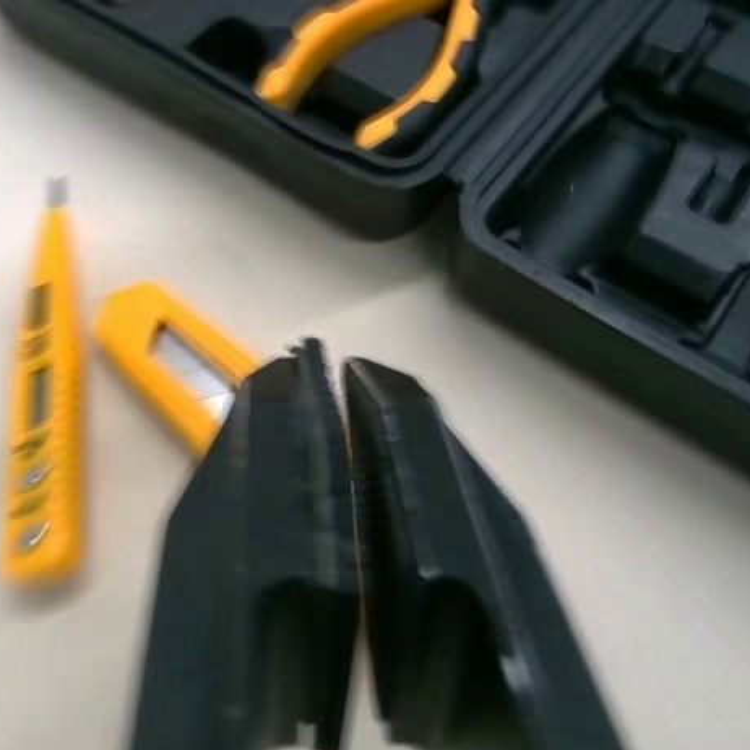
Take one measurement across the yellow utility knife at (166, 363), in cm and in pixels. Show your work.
True size ~ 2.5 cm
Opposite edges: (140, 391), (207, 323)
Apparent size = sqrt((207 - 140)**2 + (391 - 323)**2) = 95 px
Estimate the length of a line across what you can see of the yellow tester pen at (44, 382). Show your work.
True size ~ 1.8 cm
Opposite edges: (13, 382), (80, 382)
Apparent size = 80 - 13 = 67 px
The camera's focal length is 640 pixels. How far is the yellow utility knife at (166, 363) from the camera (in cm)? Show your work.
Depth = focal length * true size / apparent size = 640 * 2.5 / 95 = 16.8 cm
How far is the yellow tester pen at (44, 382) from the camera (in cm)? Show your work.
Depth = focal length * true size / apparent size = 640 * 1.8 / 67 = 17.2 cm
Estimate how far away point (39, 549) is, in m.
0.148
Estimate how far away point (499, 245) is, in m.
0.159
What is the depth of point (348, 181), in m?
0.178
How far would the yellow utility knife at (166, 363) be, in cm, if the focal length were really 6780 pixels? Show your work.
Depth = focal length * true size / apparent size = 6780 * 2.5 / 95 = 178.4 cm
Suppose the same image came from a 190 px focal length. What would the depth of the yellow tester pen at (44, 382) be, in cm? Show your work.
Depth = focal length * true size / apparent size = 190 * 1.8 / 67 = 5.1 cm
